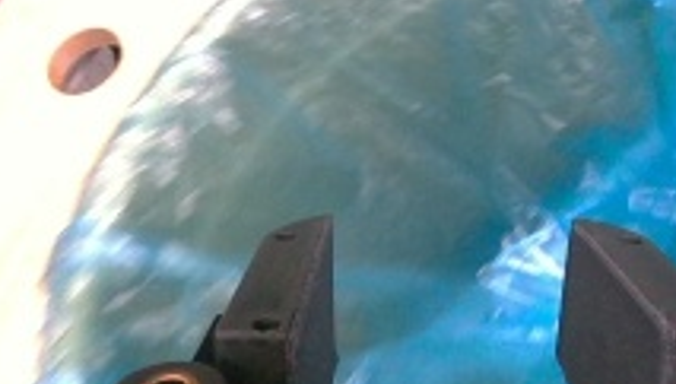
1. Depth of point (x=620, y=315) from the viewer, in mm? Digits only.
84
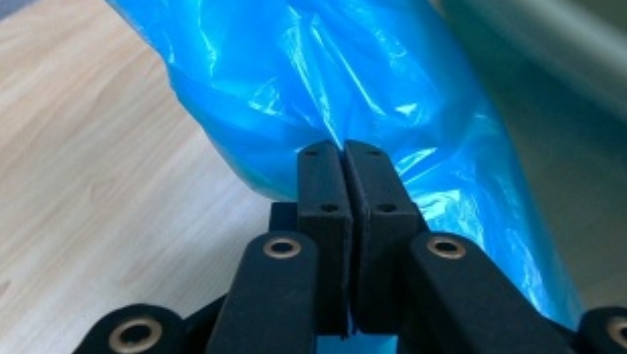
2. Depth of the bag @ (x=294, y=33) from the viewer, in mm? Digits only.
125
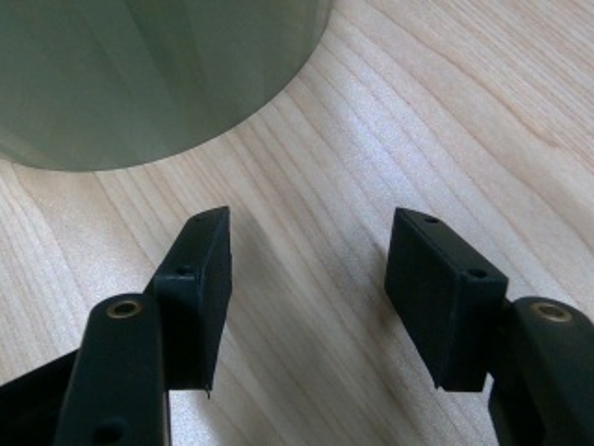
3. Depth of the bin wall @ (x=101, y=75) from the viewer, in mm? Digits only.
86
